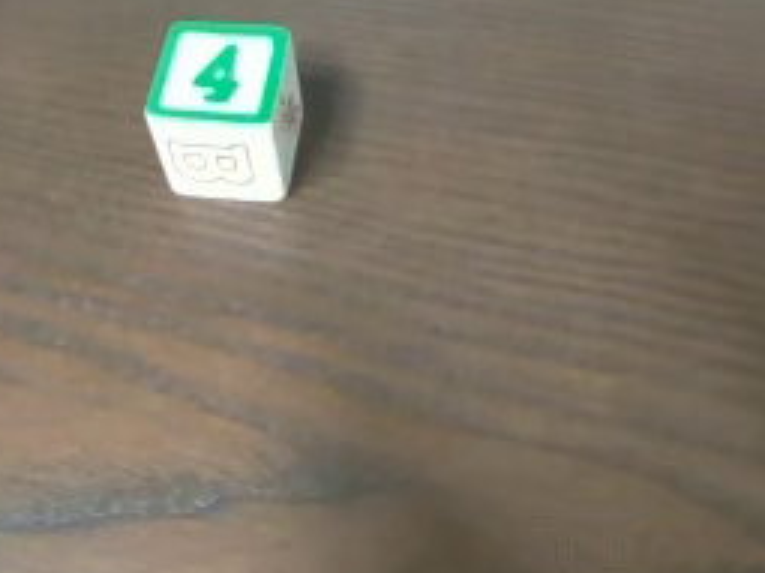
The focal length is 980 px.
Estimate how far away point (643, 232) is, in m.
0.227
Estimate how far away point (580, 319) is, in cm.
21.6
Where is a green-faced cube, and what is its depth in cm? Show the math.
Location: (223, 103)
Edges: (225, 25), (225, 196)
Size in the image = 196 - 25 = 171 px
Actual size: about 4.1 cm
Distance from the camera = focal length * actual size / size in the image = 980 * 4.1 / 171 = 23.5 cm
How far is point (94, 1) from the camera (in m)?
0.281
